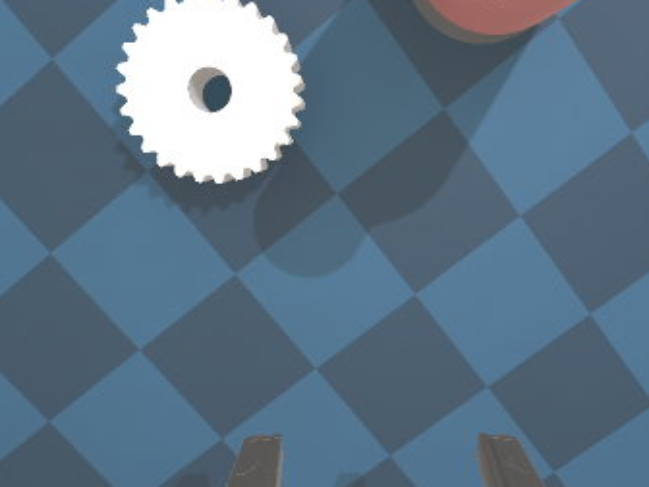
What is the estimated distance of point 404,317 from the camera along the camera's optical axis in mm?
195

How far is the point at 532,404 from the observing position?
7.89 inches

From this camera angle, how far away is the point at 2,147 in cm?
18.6

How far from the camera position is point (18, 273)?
0.633 ft

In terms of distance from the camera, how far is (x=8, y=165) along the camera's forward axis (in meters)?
0.187

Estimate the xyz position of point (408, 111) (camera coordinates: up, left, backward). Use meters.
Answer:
(0.044, -0.028, -0.183)

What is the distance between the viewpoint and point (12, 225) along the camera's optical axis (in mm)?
190

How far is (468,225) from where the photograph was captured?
0.620ft

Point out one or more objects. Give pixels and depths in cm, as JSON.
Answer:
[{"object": "gear", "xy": [184, 72], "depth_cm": 16.3}]

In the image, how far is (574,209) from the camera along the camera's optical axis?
0.617 feet
